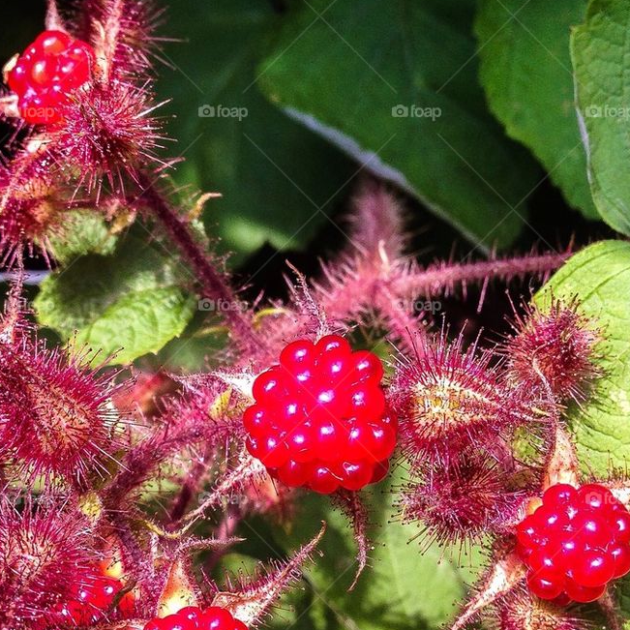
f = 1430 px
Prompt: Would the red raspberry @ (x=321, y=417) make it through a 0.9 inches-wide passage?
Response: yes

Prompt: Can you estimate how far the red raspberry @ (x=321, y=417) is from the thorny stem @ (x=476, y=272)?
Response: about 1.4 inches

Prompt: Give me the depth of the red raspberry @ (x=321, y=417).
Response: about 4.1 inches

